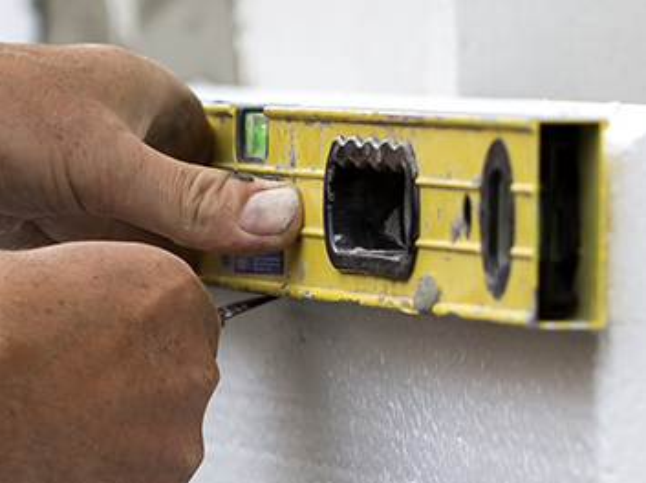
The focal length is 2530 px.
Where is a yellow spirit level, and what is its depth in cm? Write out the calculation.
Position in the image: (427, 213)
Endpoints: (215, 160), (604, 235)
Span in pixels = √((604 - 215)² + (235 - 160)²) = 396 px
Real span ≈ 12.6 cm
Depth = focal length · real span / span in pixels = 2530 · 12.6 / 396 = 80.5 cm
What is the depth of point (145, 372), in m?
0.839
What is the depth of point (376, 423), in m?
0.878
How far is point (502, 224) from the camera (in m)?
0.775
